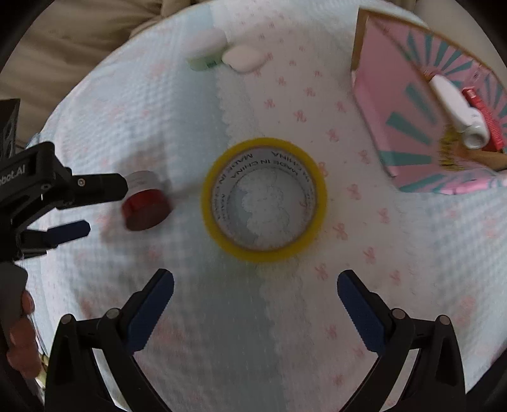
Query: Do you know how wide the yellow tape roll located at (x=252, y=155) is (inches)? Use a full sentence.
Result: The yellow tape roll located at (x=252, y=155) measures 3.8 in across.
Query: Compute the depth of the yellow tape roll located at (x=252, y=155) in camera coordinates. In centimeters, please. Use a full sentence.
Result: The camera is separated from the yellow tape roll located at (x=252, y=155) by 14.9 cm.
